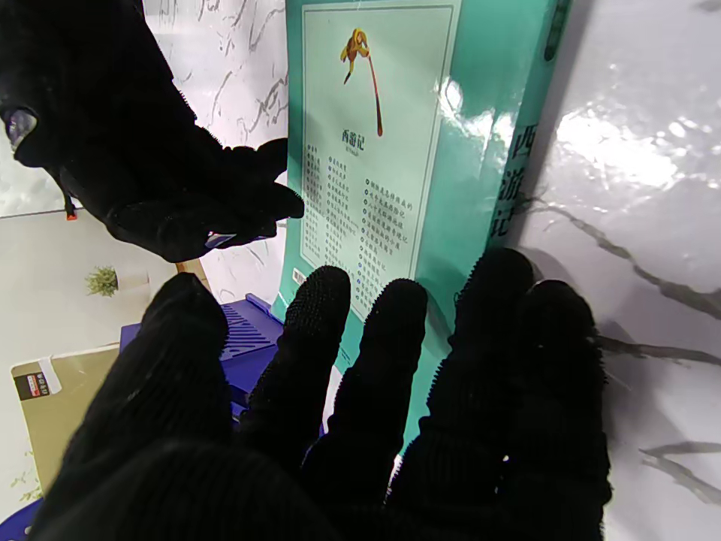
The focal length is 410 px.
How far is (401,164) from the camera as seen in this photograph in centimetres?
14.6

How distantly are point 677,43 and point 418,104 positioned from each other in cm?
6.7

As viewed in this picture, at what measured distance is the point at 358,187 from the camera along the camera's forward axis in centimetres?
17.1

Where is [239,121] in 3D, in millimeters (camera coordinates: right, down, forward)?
(-99, -122, 333)

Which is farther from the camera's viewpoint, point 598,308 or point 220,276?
point 220,276

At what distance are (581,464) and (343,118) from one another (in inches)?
5.66

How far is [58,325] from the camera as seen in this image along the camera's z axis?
79.2 centimetres

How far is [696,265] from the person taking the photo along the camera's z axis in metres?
0.084

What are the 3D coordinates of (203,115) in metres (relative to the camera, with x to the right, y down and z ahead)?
(-0.174, -0.172, 0.450)

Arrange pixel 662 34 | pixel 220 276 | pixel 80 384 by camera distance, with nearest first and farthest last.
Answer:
1. pixel 662 34
2. pixel 80 384
3. pixel 220 276

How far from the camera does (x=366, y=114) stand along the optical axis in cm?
15.7

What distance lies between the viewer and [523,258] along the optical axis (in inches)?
4.47

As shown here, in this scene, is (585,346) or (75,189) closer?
(585,346)

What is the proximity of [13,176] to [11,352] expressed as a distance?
179.1 centimetres

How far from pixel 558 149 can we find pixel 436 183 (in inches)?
1.48

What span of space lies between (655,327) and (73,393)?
39.3 cm

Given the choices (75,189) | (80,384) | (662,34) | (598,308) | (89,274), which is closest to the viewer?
(662,34)

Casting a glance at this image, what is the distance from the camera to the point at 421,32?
12.6 centimetres

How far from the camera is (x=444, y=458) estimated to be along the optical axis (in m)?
0.088

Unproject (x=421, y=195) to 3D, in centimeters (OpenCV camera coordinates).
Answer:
(2.0, -2.5, 13.9)

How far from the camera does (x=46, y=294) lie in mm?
845

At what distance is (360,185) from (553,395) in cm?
10.9

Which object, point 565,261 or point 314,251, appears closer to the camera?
point 565,261
